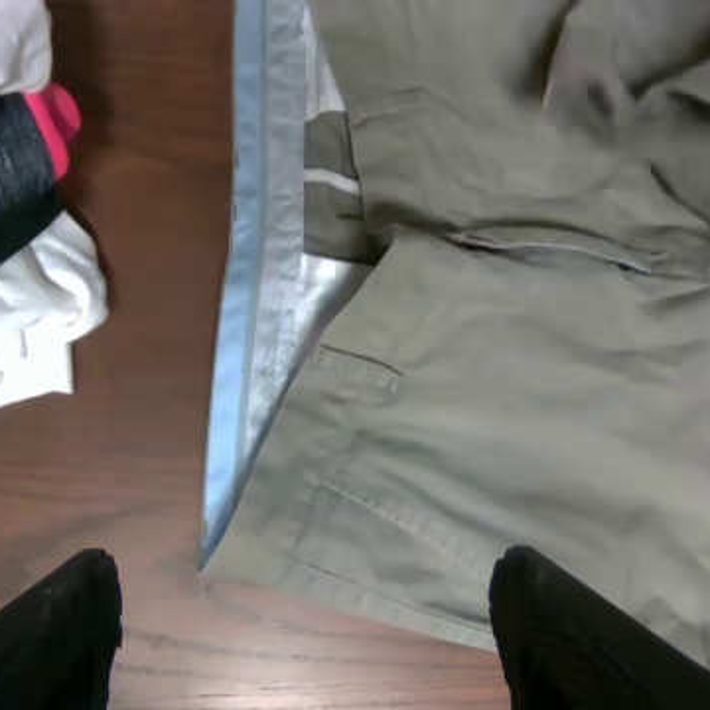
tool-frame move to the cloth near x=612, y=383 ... right: 177 mm, down: 108 mm and forward: 258 mm
